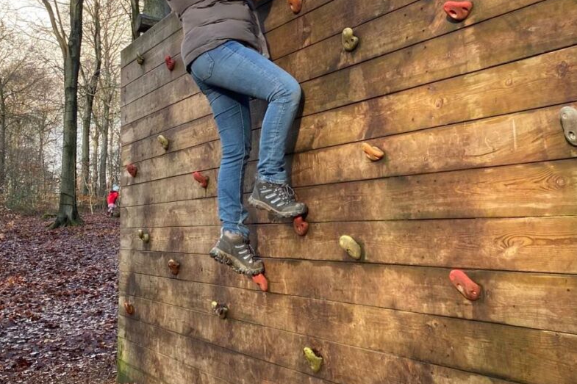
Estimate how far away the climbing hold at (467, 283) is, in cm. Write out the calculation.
Edge pixels: (449, 272), (479, 298)
Real size: about 13.8 cm
Size in pixels = sqrt((479 - 449)^2 + (298 - 272)^2) = 40 px
Focal length: about 650 px
Distance = focal length * real size / size in pixels = 650 * 13.8 / 40 = 224.2 cm
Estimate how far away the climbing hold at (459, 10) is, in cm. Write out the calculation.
Edge pixels: (443, 8), (472, 8)
Real size: about 10.8 cm
Size in pixels = 472 - 443 = 29 px
Distance = focal length * real size / size in pixels = 650 * 10.8 / 29 = 242.1 cm
